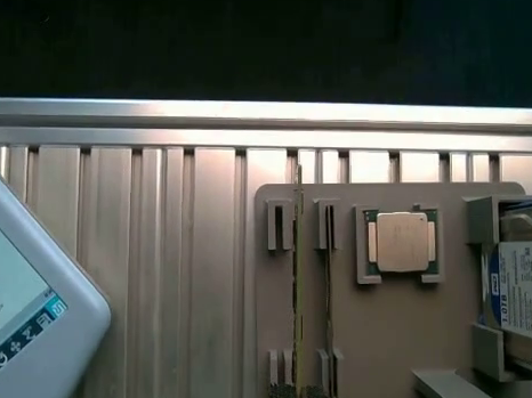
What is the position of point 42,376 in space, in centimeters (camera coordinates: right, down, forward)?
(-14.8, 11.7, 29.2)

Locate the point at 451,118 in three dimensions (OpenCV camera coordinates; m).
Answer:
(0.146, -0.063, 0.354)

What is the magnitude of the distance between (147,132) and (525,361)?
0.305 m

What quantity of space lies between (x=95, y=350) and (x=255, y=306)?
0.115 metres

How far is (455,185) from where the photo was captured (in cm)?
34.1

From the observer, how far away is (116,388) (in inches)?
12.90

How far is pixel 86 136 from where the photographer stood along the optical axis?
0.349 meters

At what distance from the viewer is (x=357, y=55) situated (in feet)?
4.054

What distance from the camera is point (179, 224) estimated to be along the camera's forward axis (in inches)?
13.54

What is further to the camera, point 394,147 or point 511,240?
point 394,147

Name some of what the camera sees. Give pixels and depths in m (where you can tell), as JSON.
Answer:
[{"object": "ram", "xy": [298, 290]}, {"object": "processor chip", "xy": [402, 240], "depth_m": 0.320}]

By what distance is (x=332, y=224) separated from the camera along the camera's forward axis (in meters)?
0.314

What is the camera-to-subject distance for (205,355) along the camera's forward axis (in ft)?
1.086

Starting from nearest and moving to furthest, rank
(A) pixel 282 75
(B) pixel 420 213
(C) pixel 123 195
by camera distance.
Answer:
(B) pixel 420 213 → (C) pixel 123 195 → (A) pixel 282 75

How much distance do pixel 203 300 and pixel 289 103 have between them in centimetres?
16.5

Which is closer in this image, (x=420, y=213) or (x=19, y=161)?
(x=420, y=213)

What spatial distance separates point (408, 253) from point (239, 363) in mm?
150

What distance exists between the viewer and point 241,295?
13.26 inches
